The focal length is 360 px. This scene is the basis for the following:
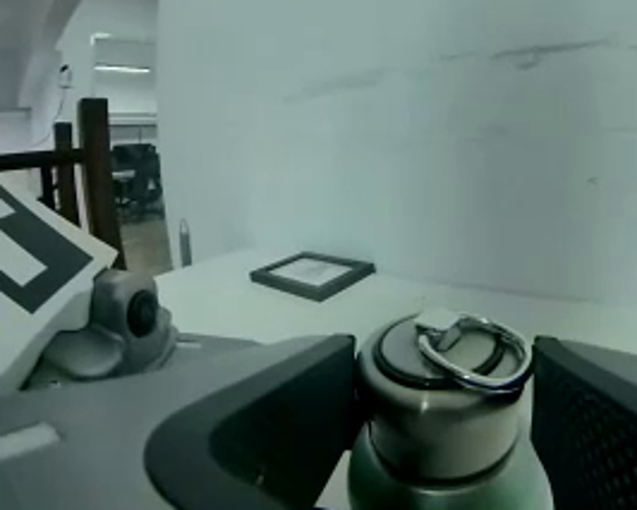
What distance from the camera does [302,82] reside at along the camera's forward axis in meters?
0.548

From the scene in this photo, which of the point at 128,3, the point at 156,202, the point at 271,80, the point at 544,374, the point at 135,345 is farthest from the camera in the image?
the point at 156,202

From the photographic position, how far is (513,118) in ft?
1.084

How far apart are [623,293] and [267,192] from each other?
0.585 metres

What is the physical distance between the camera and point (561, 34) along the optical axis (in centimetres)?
26.3

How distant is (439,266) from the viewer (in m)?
0.459

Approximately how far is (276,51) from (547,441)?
25.53 inches

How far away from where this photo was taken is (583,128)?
28.0cm

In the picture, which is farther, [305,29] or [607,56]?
[305,29]

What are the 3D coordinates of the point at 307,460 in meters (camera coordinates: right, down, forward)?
(-0.005, 0.049, 0.088)

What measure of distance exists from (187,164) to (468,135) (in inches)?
28.27

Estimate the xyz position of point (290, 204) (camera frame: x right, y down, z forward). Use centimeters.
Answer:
(-4.9, -8.5, 64.1)

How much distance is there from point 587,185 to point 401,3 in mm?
330

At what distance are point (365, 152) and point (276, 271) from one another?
21.9 centimetres

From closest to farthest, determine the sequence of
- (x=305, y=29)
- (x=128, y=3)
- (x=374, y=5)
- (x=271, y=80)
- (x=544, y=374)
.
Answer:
1. (x=544, y=374)
2. (x=374, y=5)
3. (x=305, y=29)
4. (x=271, y=80)
5. (x=128, y=3)

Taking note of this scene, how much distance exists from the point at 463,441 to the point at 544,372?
0.092ft

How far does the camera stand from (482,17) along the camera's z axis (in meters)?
0.318

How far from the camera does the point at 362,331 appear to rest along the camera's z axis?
391mm

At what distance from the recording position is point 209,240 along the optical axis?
2.941 ft

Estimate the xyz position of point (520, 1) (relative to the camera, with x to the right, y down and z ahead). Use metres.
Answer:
(0.201, -0.270, 0.281)

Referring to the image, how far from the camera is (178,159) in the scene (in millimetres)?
930

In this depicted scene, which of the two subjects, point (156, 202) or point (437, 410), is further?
point (156, 202)

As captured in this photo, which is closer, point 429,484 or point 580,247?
point 429,484
